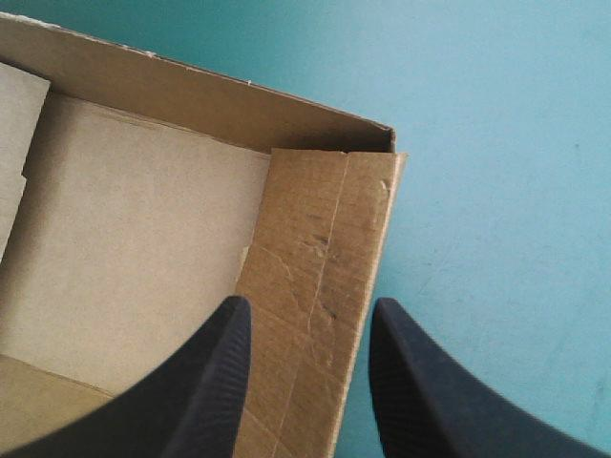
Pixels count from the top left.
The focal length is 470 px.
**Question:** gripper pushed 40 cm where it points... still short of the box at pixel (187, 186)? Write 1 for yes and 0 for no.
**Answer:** 0

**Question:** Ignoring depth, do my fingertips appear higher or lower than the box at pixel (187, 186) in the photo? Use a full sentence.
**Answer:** In the photo, the fingertips appear lower than the box at pixel (187, 186).

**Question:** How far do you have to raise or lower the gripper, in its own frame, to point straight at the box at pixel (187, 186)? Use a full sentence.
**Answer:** In gripper coordinates, the vertical correction needed to align with the box at pixel (187, 186) is 2.0 cm down.

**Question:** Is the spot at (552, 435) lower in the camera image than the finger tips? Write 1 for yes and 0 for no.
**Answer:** 1.

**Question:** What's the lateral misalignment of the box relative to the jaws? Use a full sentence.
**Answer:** The lateral shift required before the jaws line up with the box is 7.6 cm left.

